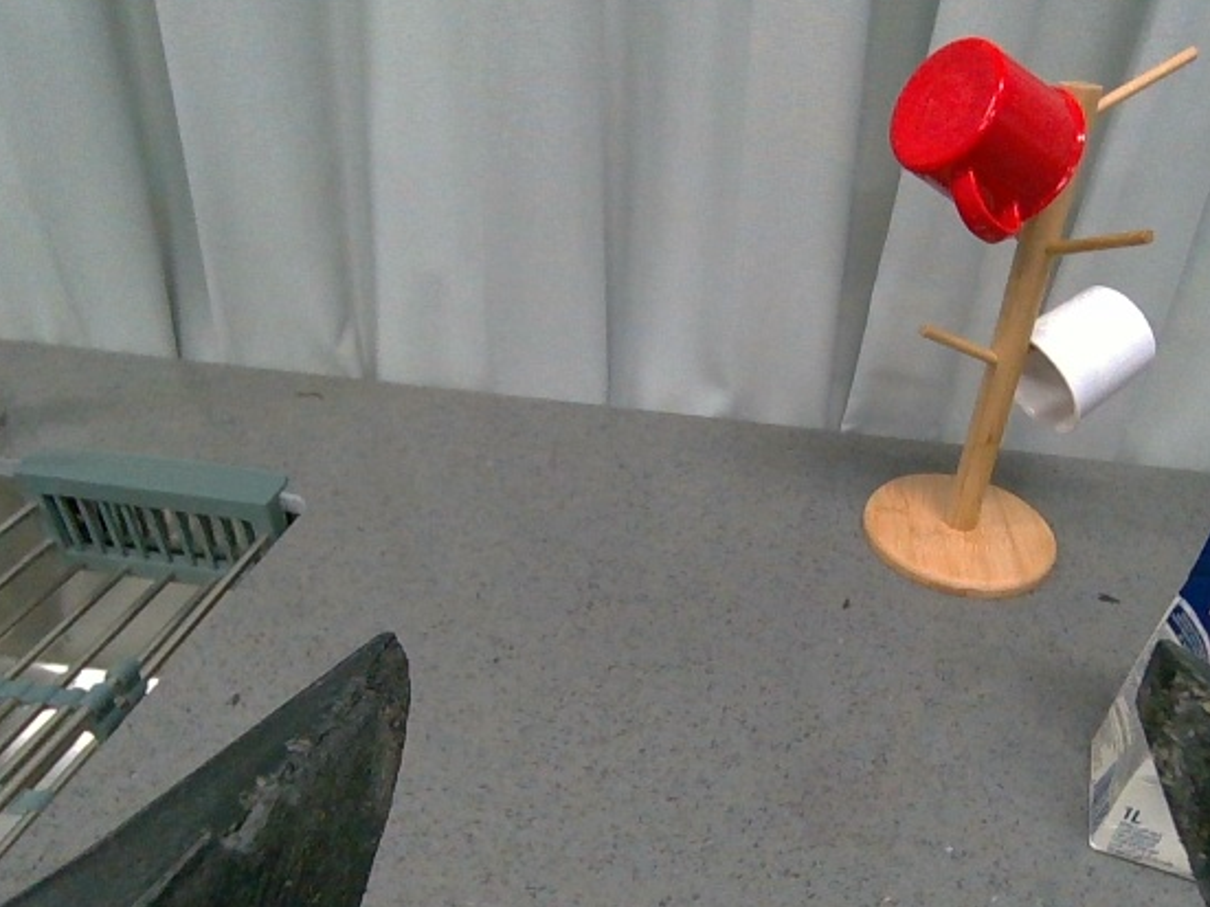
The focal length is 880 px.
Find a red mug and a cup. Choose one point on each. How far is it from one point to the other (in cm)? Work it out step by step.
Red mug: pixel (998, 137), depth ≈ 40.4 cm
Cup: pixel (1094, 341), depth ≈ 51.5 cm
Gap across the image ≈ 12.1 cm
Depth gap = 51.5 - 40.4 = 11.1 cm
Straight-line distance = √(gap across the image² + depth gap²) = √(12.1² + 11.1²) = 16.4 cm
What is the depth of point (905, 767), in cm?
44.1
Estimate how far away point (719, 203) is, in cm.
64.2
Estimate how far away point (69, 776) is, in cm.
42.4
